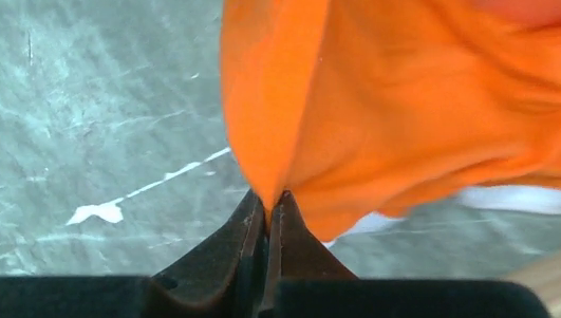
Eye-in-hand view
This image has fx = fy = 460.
Question: point [268, 51] or point [431, 204] nearer to camera
Answer in a sentence.
Answer: Point [268, 51] sits closer.

Question: What's the distance between point [526, 134] and point [268, 51]? Answer in a sentence.
Answer: The distance is about 19.3 centimetres.

Question: How far from point [427, 174] is point [385, 128]? Tell me briefly.
Answer: About 3.6 centimetres, straight-line.

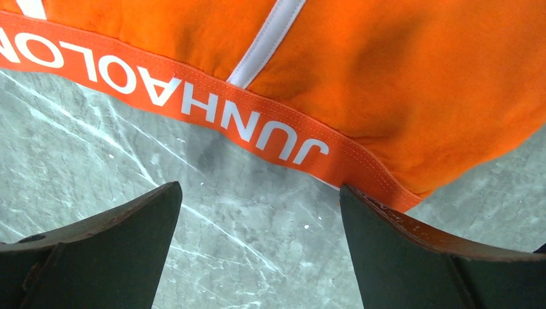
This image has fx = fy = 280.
Question: point [317, 47] or point [69, 176] nearer to camera
Answer in a sentence.
Answer: Point [317, 47] sits closer.

Question: What's the distance between point [269, 230] and point [23, 33]? Answer in a sentence.
Answer: The distance is about 16.1 centimetres.

Question: How far from point [196, 192] is point [69, 176]? Tell me briefly.
Answer: About 8.9 centimetres, straight-line.

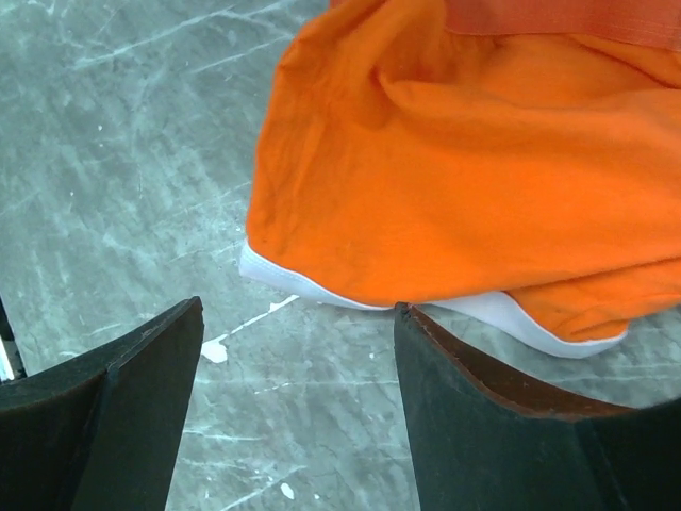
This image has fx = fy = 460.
Question: point [208, 405] or point [598, 278] nearer to camera
Answer in a sentence.
Answer: Point [598, 278] sits closer.

Question: What's the distance between point [662, 314] and point [616, 25]? Answer in a sentence.
Answer: The distance is about 11.6 centimetres.

Question: How far from point [311, 25] is point [148, 111]? Tell me briefly.
Answer: About 13.7 centimetres, straight-line.

